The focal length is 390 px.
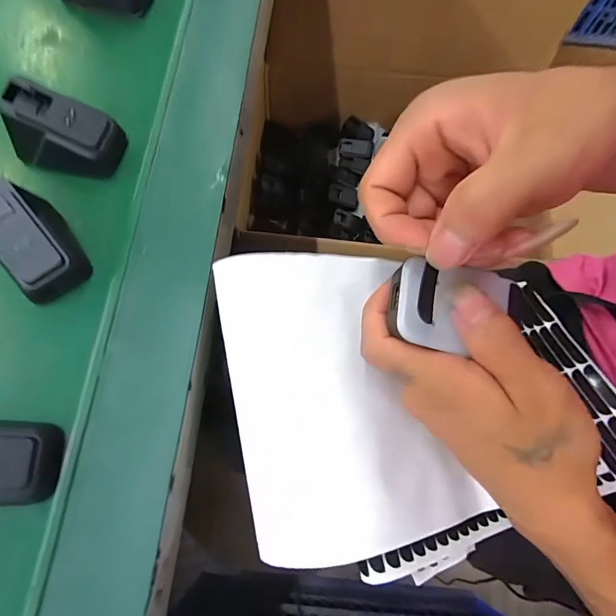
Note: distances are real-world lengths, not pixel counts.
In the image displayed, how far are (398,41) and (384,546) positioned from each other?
784mm

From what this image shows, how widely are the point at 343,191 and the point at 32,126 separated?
55.8cm

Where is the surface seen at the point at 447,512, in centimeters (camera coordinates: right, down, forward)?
(8.1, 12.1, 22.8)

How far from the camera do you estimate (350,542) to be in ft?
0.644

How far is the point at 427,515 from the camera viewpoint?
0.222 metres

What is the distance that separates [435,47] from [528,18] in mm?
135

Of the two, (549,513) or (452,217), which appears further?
(549,513)

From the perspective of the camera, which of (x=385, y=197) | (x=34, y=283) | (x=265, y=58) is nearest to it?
(x=385, y=197)

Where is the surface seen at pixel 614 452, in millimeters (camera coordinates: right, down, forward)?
(206, 100, 278)

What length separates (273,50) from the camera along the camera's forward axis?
2.464ft

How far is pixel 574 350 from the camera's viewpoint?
319mm

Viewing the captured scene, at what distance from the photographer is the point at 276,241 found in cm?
63.6

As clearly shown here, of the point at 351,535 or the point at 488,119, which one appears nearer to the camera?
the point at 488,119

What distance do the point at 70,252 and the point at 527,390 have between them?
0.256 meters

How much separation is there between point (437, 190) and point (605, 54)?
0.869m

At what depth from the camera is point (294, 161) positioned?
81.1 cm

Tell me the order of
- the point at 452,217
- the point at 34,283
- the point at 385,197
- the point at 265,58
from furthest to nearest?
the point at 265,58 → the point at 34,283 → the point at 385,197 → the point at 452,217

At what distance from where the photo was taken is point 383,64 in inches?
30.18

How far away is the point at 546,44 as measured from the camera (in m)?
0.719

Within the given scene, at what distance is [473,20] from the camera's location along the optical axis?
685mm

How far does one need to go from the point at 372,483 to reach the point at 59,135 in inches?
11.18

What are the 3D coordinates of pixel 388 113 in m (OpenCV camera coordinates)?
(0.156, -0.388, 0.851)
